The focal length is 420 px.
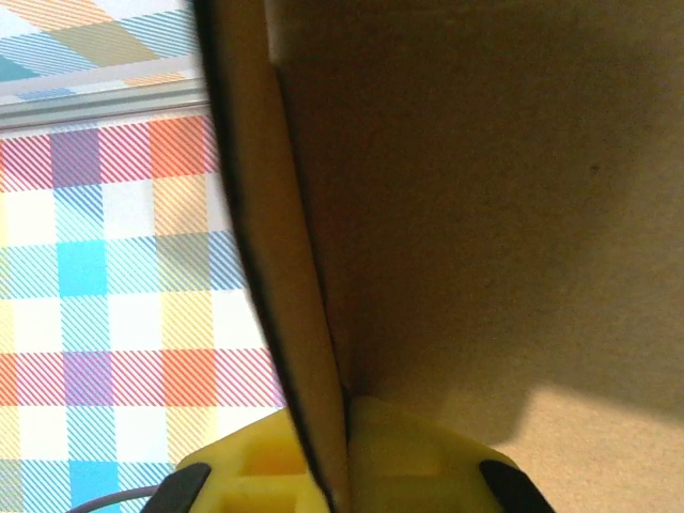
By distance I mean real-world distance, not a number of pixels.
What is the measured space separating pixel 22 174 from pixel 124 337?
0.32m

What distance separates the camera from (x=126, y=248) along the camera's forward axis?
25.48 inches

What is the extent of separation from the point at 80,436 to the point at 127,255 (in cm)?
30.0

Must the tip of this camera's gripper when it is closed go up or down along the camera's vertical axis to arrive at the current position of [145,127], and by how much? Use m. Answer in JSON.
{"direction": "up", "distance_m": 0.234}

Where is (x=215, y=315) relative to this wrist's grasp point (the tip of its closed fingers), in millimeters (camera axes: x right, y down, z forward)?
(-183, 51, 532)

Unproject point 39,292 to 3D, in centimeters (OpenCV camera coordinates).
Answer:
(-48.2, 5.5, 67.3)

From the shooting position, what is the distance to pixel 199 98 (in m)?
0.60

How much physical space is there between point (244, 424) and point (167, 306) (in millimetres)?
212

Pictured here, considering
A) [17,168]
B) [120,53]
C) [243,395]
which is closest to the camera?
[120,53]

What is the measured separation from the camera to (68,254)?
2.177ft

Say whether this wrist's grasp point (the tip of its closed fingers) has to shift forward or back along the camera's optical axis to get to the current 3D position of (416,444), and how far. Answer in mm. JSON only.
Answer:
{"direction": "back", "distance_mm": 22}

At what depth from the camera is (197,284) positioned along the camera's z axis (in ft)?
2.06

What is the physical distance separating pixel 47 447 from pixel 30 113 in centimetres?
53.1

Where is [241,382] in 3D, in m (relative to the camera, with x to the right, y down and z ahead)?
(-0.142, 0.183, 0.619)

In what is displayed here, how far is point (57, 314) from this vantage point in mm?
668

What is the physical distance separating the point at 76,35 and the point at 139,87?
13.9cm

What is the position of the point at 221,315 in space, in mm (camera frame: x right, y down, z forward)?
(-171, 86, 623)

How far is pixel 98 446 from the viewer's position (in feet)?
2.16

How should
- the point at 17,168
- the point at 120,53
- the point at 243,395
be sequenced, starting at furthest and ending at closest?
the point at 17,168
the point at 243,395
the point at 120,53

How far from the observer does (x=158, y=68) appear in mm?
559

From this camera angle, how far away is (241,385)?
0.62m

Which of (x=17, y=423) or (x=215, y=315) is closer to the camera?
(x=215, y=315)

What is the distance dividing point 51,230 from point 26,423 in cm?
31.9

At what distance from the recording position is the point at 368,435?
0.237 ft

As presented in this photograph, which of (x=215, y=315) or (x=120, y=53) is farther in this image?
(x=215, y=315)

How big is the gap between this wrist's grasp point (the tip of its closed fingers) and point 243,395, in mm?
569

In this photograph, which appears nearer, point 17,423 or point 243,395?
point 243,395
